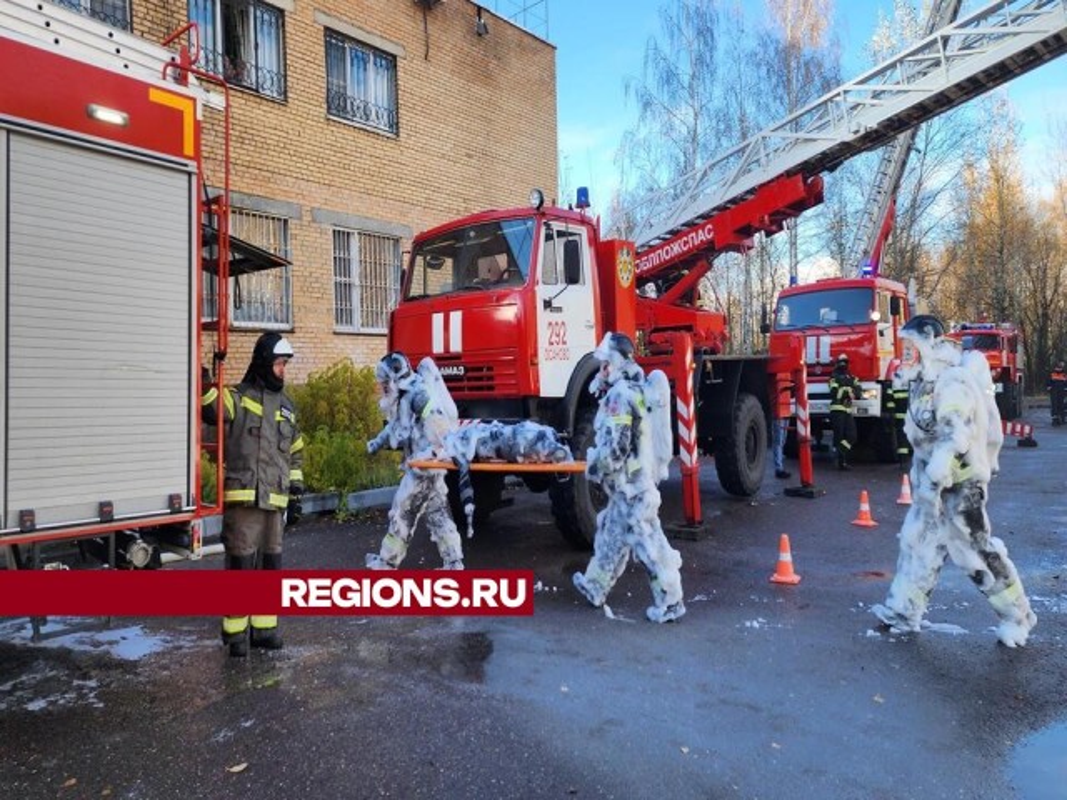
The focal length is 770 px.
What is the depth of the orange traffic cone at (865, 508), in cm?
764.8
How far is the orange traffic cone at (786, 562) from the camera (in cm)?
566.8
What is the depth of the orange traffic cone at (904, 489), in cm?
879.7
